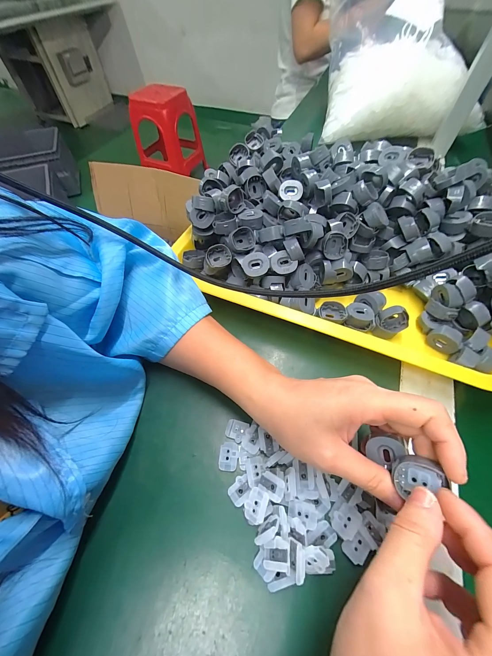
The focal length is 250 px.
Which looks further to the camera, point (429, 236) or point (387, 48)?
point (387, 48)

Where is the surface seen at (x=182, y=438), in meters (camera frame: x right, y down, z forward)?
(-0.057, 0.100, 0.226)

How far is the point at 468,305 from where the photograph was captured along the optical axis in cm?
25.5

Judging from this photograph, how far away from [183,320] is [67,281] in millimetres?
90

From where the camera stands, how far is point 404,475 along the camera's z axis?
6.05 inches

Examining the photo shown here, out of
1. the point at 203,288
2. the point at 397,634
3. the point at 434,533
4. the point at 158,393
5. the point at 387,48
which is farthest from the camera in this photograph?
the point at 387,48

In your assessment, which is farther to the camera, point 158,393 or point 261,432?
point 158,393

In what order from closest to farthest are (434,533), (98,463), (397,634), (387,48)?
(397,634) → (434,533) → (98,463) → (387,48)

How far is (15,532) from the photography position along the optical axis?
137mm

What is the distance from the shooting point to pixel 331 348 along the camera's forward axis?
10.86 inches

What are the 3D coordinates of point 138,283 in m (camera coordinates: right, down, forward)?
(-0.100, -0.041, 0.234)

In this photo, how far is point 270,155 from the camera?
11.87 inches

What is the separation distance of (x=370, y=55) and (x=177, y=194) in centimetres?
73.3

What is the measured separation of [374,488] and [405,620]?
0.06 metres

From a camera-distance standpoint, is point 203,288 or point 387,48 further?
point 387,48

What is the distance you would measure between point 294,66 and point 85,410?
114.8cm

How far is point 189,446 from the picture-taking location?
0.738 feet

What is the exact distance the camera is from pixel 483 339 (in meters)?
0.24

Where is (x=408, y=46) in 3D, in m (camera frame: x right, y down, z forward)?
(0.285, -0.493, 0.438)

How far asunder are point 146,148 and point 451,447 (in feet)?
8.92

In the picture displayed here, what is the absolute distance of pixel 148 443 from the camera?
0.22 metres

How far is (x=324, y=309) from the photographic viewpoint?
272mm

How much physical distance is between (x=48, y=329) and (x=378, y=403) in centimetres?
20.5
